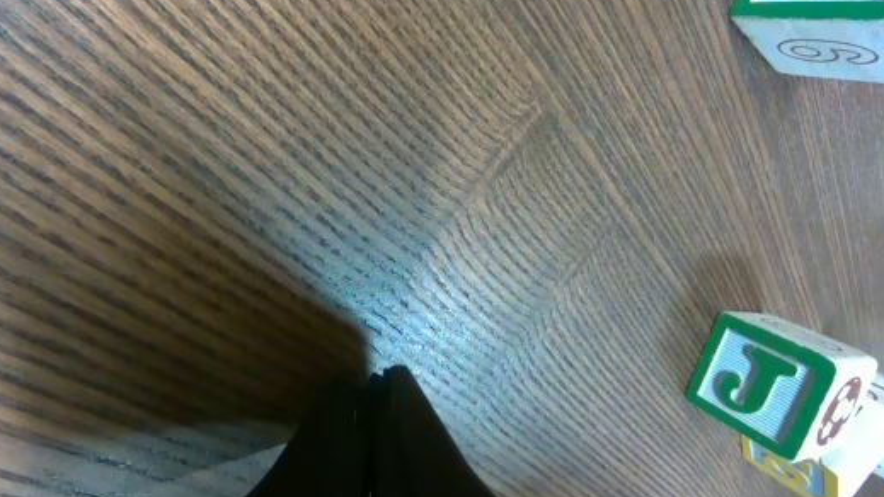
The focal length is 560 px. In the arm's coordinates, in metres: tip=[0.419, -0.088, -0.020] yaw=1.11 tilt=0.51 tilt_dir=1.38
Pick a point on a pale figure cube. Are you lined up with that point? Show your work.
Pale figure cube: at (821, 9)
Spot straight below the gripper: (358, 385)
Gap right in the image ≈ 0.093 m
Gap up in the image ≈ 0.065 m
Image right, in the arm's axes = (cos(yaw), sin(yaw)) = (cos(1.11), sin(1.11)) = (0.445, 0.896)
Image up, in the arm's axes = (-sin(yaw), cos(yaw)) = (-0.896, 0.445)
Move = gap right · image right + gap up · image up = 0.093 · (0.445, 0.896) + 0.065 · (-0.896, 0.445) = (-0.017, 0.112) m
Target = tip + move = (0.419, -0.088) + (-0.017, 0.112) = (0.402, 0.024) m
Distance to move = √((-0.017)² + 0.112²) = 0.113 m
Lined up (within 0.02 m)? 0.113 ≥ 0.02, so no
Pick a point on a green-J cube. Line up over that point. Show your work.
Green-J cube: at (780, 380)
Spot straight below the gripper: (358, 385)
Gap right in the image ≈ 0.115 m
Gap up in the image ≈ -0.028 m
Image right, in the arm's axes = (cos(yaw), sin(yaw)) = (cos(1.11), sin(1.11)) = (0.445, 0.896)
Image up, in the arm's axes = (-sin(yaw), cos(yaw)) = (-0.896, 0.445)
Move = gap right · image right + gap up · image up = 0.115 · (0.445, 0.896) + (-0.028) · (-0.896, 0.445) = (0.076, 0.091) m
Target = tip + move = (0.419, -0.088) + (0.076, 0.091) = (0.495, 0.003) m
Distance to move = √(0.076² + 0.091²) = 0.119 m
Lined up before moving (within 0.02 m)? 0.119 ≥ 0.02, so no
